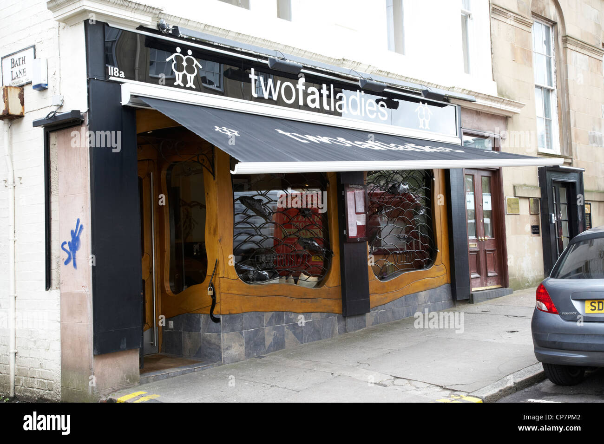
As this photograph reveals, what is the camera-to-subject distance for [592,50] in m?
15.4

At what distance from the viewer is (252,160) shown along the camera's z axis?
5.34 metres

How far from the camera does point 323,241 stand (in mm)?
8820

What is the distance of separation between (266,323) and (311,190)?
2.15 meters

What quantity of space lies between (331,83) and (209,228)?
3.06m

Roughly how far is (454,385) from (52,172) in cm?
493

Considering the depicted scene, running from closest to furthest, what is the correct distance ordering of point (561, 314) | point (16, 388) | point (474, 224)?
point (561, 314) → point (16, 388) → point (474, 224)

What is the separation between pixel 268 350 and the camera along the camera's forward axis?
7695 millimetres

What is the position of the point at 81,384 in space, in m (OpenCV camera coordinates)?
(-2.30, 1.69, 6.04)

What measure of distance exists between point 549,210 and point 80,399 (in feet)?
36.2

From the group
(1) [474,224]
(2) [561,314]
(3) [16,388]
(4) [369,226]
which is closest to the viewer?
(2) [561,314]

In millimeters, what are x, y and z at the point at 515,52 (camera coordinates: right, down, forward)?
(4763, -3787, 12969)

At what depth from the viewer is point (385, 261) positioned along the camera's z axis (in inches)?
390

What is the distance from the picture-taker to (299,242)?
8445 millimetres

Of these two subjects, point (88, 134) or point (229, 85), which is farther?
point (229, 85)

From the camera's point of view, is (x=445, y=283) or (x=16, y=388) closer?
(x=16, y=388)

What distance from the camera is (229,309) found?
7.25 m

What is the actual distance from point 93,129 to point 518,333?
634 cm

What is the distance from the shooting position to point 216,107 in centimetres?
708

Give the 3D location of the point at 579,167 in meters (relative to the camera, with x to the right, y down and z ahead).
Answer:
(6.98, -1.37, 14.58)

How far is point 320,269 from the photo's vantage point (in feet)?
28.7

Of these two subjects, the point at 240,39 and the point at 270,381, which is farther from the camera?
the point at 240,39
